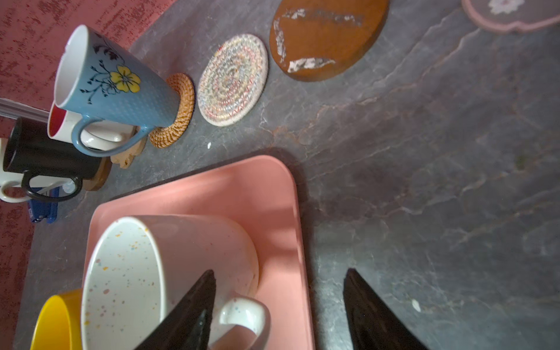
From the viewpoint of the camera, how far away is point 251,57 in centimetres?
21.7

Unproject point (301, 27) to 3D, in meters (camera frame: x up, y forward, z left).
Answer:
(0.131, 0.184, -0.021)

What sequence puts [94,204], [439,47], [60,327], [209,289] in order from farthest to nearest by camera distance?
1. [94,204]
2. [60,327]
3. [439,47]
4. [209,289]

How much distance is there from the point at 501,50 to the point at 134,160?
43.2cm

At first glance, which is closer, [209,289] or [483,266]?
[209,289]

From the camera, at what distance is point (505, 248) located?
0.368ft

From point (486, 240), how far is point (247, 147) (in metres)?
0.191

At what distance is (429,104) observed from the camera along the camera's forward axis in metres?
0.138

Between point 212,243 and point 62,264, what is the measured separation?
0.488m

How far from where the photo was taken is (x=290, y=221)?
17.1cm

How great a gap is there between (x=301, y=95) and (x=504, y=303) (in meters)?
0.185

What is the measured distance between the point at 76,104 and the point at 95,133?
10.1 centimetres

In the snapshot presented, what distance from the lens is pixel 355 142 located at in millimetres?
158

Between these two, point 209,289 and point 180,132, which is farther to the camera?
point 180,132

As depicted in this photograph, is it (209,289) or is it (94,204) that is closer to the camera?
(209,289)

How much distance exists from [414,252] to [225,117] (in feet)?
0.678

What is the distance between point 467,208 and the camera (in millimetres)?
122

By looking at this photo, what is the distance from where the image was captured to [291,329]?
0.157 metres

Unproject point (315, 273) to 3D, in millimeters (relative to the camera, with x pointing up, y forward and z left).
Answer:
(-72, 158, -28)

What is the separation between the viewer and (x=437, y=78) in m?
0.138

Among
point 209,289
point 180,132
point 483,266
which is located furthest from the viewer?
point 180,132

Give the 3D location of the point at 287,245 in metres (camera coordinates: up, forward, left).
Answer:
(-0.055, 0.169, -0.006)

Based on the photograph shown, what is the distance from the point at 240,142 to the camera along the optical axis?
0.710 ft
